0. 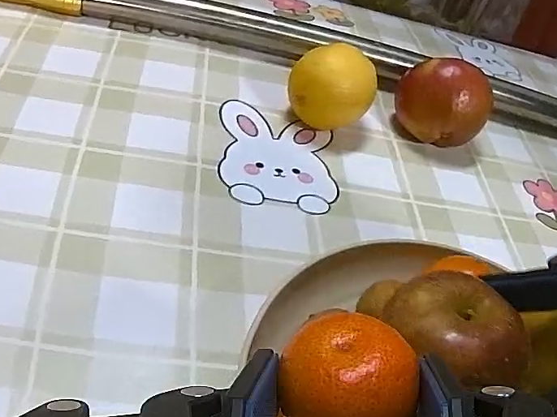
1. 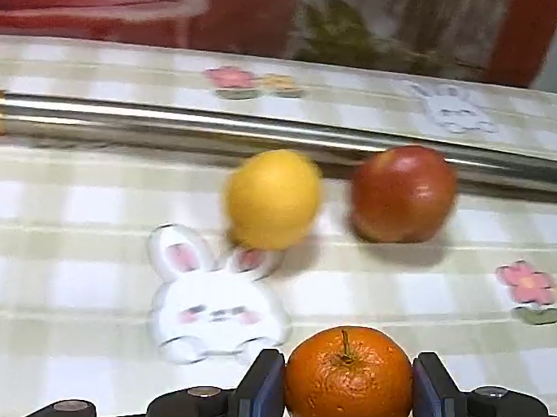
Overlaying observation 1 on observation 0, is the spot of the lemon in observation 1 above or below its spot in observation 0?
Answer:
below
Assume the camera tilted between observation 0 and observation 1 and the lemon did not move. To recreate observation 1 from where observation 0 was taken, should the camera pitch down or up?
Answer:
up
